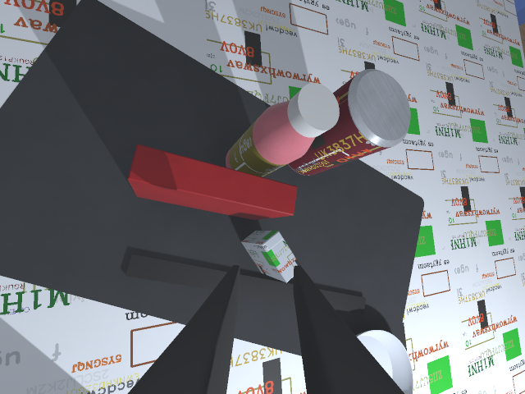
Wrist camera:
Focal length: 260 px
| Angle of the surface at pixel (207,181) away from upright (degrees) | 90 |
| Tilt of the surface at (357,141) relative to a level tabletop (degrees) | 90 |
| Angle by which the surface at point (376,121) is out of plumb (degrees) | 90 |
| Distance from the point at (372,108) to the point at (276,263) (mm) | 147 |
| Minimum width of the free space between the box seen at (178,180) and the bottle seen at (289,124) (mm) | 14 |
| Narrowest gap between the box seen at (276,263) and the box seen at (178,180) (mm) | 12 |
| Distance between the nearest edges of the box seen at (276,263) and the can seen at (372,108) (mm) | 85 |
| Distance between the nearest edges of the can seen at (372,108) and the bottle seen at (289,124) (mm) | 25 |
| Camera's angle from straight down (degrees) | 24 |
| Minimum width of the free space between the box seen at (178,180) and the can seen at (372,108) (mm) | 56 |
